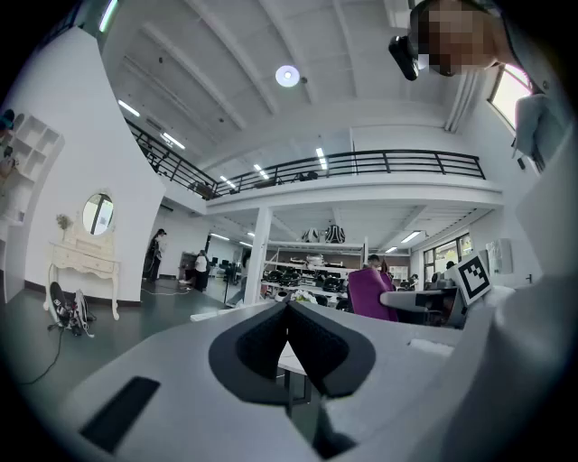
Figure out whether point (216, 128) or point (358, 165) is nearer the camera.
point (358, 165)
Guess how far point (367, 229) is from the lens. I need it in m.
about 3.97 metres
Checking: how far is point (194, 207) from my camera right now in m?
about 3.83 metres
If I'm looking through this camera, how far away is point (258, 191) in m?
about 3.19 metres
How far does the camera sit from point (222, 137) in m?
about 5.17 metres
How much distance separates the camera from point (401, 163) in m?
about 2.09 metres
